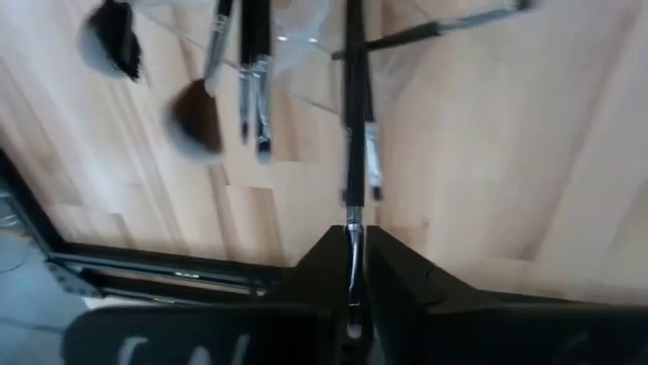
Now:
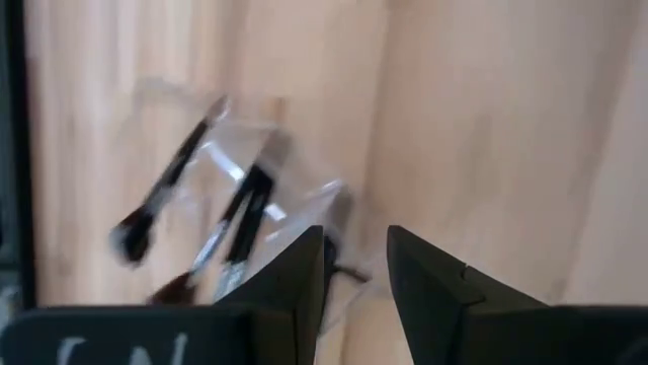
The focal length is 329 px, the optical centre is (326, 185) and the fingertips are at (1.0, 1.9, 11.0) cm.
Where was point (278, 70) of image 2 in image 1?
out of view
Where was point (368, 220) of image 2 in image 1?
out of view
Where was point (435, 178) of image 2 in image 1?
out of view
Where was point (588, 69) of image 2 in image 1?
out of view
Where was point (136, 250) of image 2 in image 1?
[124, 58]
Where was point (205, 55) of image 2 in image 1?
out of view
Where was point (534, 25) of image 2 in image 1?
out of view
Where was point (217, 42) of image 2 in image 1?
out of view
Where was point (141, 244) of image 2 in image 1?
[127, 49]
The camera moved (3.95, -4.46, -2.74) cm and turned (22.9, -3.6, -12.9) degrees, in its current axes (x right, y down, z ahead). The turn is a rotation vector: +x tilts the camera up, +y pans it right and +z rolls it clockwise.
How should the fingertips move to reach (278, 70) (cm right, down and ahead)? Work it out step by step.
Same point in image 1: out of view, so can't triangulate
Estimated depth ≈ 25.6 cm
Right of the camera = (x − centre x) × depth ÷ focal length = (278 − 326) × 25.6 ÷ 329 = -3.7 cm
Down from the camera = (y − centre y) × depth ÷ focal length = (70 − 185) × 25.6 ÷ 329 = -8.9 cm
From the fingertips = (right, down, depth) − fingertips = (-3.7, -8.9, 25.6) − (1.0, 1.9, 11.0) = (-4.7, -10.8, 14.6) cm
Would the fingertips close on that exact spot? no
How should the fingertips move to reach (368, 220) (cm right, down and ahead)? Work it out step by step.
Same point in image 1: out of view, so can't triangulate
Estimated depth ≈ 24.7 cm
Right of the camera = (x − centre x) × depth ÷ focal length = (368 − 326) × 24.7 ÷ 329 = 3.2 cm
Down from the camera = (y − centre y) × depth ÷ focal length = (220 − 185) × 24.7 ÷ 329 = 2.6 cm
From the fingertips = (right, down, depth) − fingertips = (3.2, 2.6, 24.7) − (1.0, 1.9, 11.0) = (2.2, 0.7, 13.7) cm
Would the fingertips close on that exact spot? no
